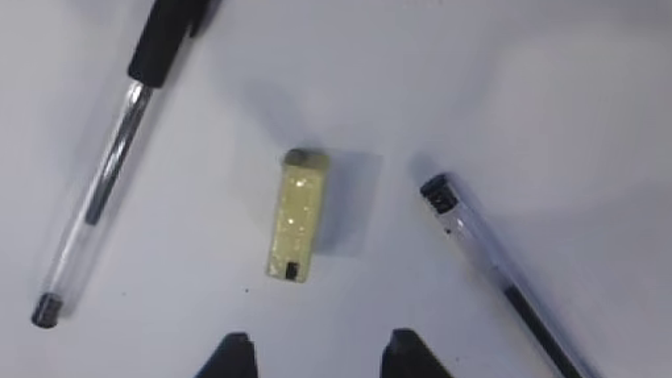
[request] Along the line the hand is pointing, how far ahead of the fingertips does the eraser lie? (Unit: inches) Return JSON.
[reply] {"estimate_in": 2.1}
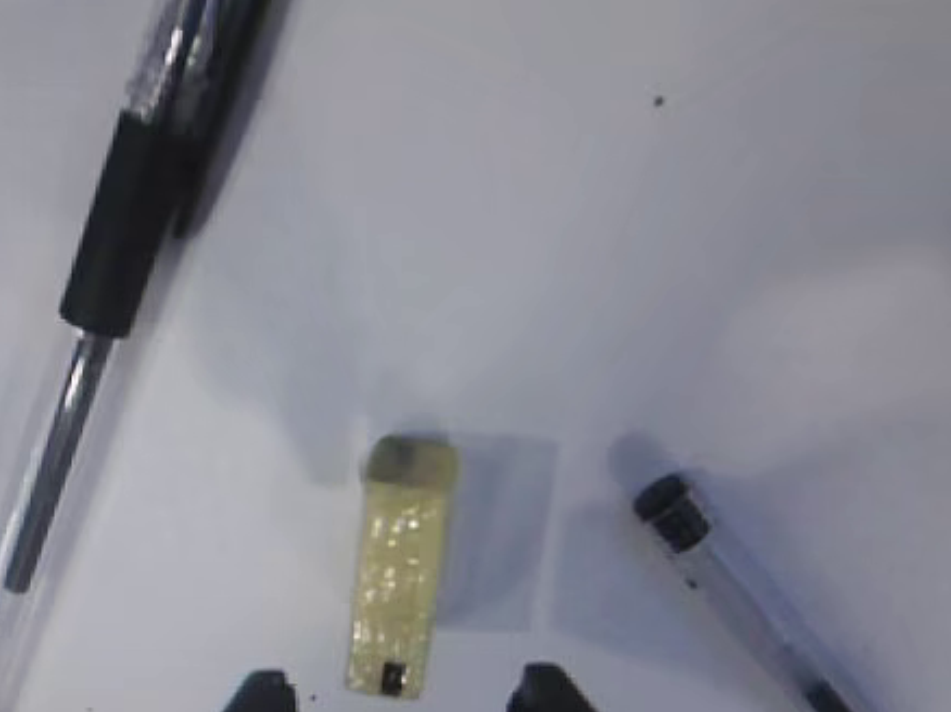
[request] Along the line the hand is pointing, how far ahead of the fingertips does the eraser at pixel [404, 567] lie? (Unit: inches) Return JSON.
[reply] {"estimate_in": 1.0}
